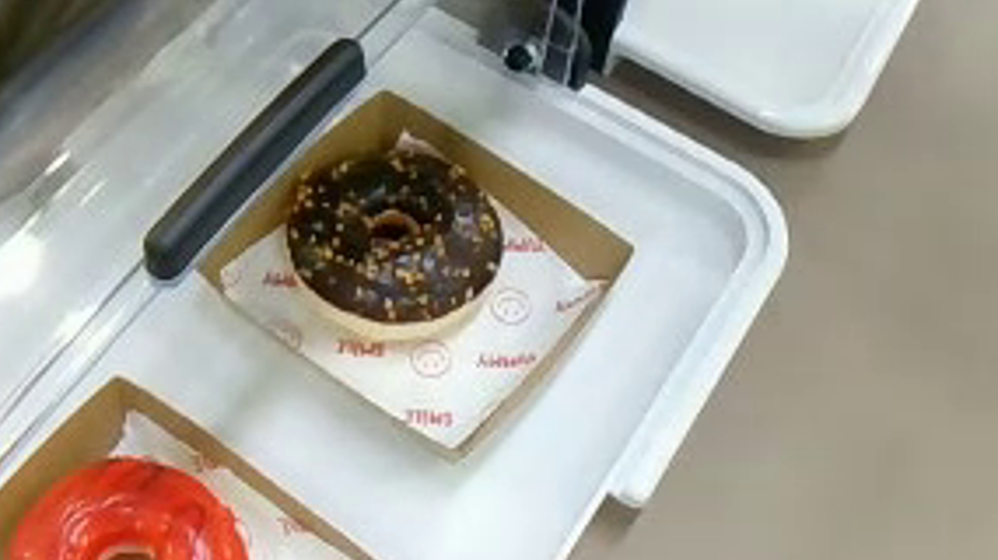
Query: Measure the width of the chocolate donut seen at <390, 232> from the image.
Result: About 9.1 cm.
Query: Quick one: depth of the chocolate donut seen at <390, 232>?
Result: About 52.8 cm.
